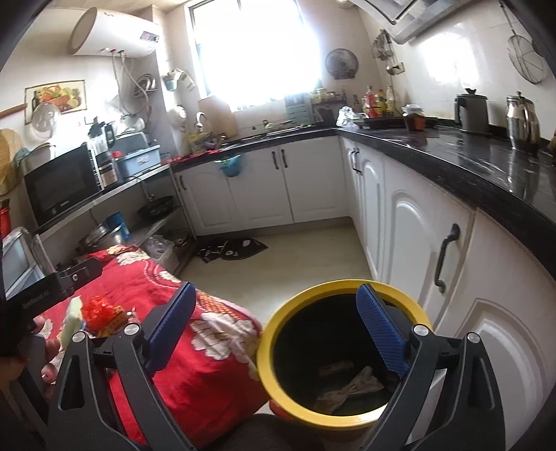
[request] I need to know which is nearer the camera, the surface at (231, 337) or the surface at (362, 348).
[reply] the surface at (231, 337)
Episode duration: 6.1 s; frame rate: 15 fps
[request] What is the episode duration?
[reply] 6.1 s
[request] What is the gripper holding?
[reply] Nothing
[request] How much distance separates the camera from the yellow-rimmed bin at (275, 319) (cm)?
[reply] 33.8 centimetres
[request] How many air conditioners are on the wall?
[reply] One
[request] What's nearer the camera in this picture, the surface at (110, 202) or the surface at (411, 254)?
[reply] the surface at (411, 254)
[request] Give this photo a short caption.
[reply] A kitchen with white cabinets and dark countertops
